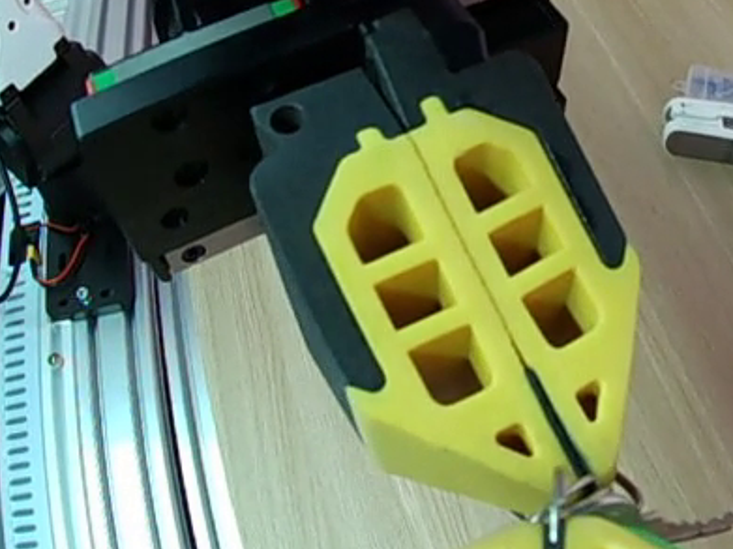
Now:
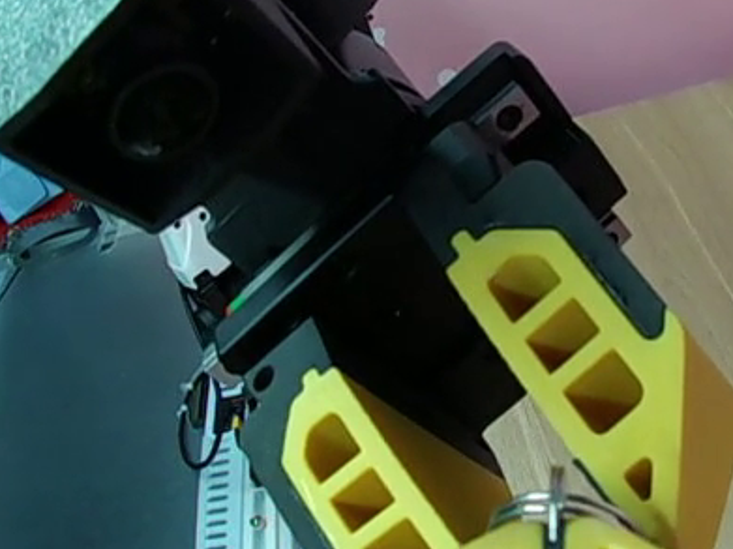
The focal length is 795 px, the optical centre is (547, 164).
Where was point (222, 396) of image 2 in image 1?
[19, 223]
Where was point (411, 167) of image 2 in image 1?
moved
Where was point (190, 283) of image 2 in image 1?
out of view
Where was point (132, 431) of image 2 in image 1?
out of view
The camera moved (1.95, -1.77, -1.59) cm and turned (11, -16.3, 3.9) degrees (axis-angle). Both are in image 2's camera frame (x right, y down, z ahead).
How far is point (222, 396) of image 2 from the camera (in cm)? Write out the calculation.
In image 1: (19, 223)
Lens distortion: too large to triangulate
Estimated depth ≈ 57.5 cm
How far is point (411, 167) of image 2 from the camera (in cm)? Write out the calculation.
In image 1: it moved, so can't triangulate
Estimated depth ≈ 15.4 cm
